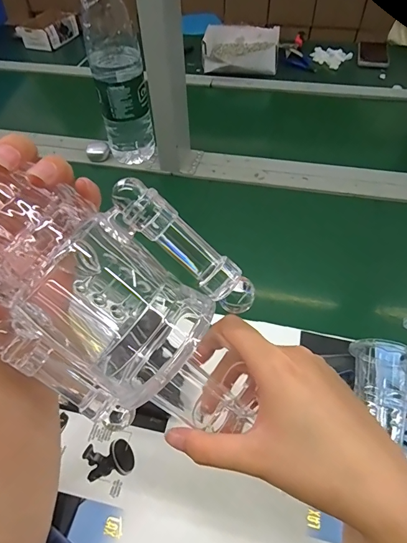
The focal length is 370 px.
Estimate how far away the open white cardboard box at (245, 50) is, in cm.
100.4
